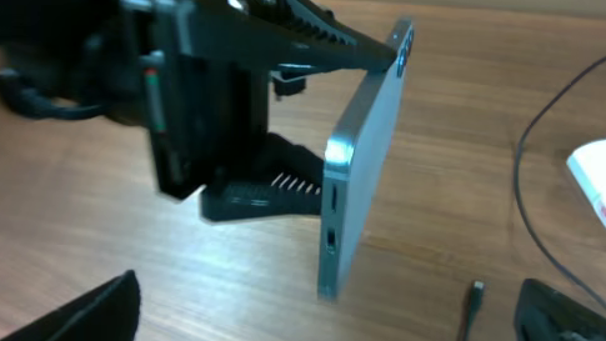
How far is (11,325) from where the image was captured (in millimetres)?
522

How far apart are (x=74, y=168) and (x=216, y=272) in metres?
0.296

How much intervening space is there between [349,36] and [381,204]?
33.5cm

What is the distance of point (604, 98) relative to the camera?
1.559ft

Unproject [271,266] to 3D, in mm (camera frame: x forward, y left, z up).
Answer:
(479, 35, -111)

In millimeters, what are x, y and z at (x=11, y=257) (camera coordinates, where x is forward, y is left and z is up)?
(568, 388, -116)

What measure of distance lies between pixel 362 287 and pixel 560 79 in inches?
14.55

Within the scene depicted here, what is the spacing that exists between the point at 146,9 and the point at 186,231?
1.310 feet

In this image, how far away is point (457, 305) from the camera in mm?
414

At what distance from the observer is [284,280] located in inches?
18.45

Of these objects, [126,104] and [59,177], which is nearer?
[126,104]

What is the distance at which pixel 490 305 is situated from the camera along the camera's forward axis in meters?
0.406

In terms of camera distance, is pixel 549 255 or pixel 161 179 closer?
pixel 161 179

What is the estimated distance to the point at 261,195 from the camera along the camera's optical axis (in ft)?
0.669

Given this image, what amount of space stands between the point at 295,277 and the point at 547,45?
1.496 ft

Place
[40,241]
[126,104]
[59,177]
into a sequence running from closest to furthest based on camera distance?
[126,104], [40,241], [59,177]

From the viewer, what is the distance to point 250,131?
9.01 inches

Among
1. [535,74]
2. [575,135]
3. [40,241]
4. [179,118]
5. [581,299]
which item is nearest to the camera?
[179,118]

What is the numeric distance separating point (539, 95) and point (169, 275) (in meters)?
0.514

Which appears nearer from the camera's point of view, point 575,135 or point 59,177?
point 575,135

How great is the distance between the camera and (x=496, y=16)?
569 millimetres

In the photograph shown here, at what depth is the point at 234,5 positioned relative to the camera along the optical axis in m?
0.156

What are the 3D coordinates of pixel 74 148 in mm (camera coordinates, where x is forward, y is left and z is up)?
(638, 348, 35)
